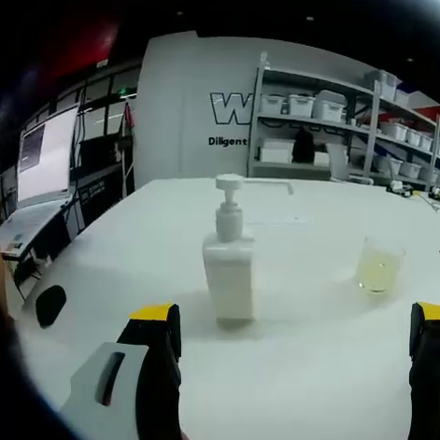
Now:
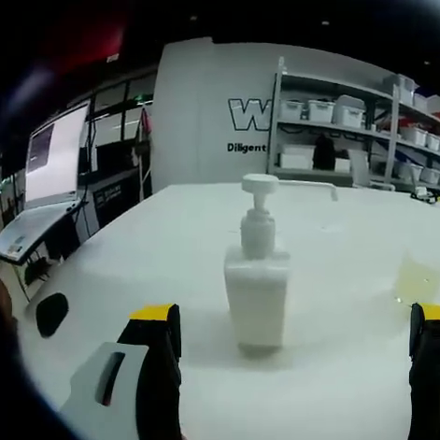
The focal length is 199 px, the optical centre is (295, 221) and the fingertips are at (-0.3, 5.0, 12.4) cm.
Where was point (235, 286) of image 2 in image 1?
[212, 265]
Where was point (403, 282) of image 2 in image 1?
[362, 267]
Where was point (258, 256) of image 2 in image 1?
[229, 240]
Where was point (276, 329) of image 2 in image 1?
[247, 303]
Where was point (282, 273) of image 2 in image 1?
[248, 253]
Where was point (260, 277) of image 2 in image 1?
[231, 256]
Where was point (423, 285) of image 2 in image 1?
[381, 270]
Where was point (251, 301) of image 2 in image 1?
[226, 279]
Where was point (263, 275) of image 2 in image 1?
[233, 255]
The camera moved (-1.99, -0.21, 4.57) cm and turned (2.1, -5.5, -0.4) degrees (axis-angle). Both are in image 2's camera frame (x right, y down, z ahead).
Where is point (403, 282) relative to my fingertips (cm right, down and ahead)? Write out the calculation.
In image 1: (362, 267)
Lens distortion: too large to triangulate
Depth by eye ≈ 27.5 cm
Right of the camera ≈ 17.3 cm
Down from the camera ≈ 9.9 cm
Offset = (right, down, depth) - fingertips = (17.3, 9.9, 27.5) - (-0.3, 5.0, 12.4) = (17.6, 4.9, 15.1) cm
Would the fingertips close on that exact spot? no
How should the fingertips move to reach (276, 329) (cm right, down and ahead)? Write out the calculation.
In image 1: (247, 303)
Lens distortion: too large to triangulate
Depth by eye ≈ 18.4 cm
Right of the camera ≈ -1.9 cm
Down from the camera ≈ 11.2 cm
Offset = (right, down, depth) - fingertips = (-1.9, 11.2, 18.4) - (-0.3, 5.0, 12.4) = (-1.6, 6.2, 6.0) cm
Would the fingertips close on that exact spot? no
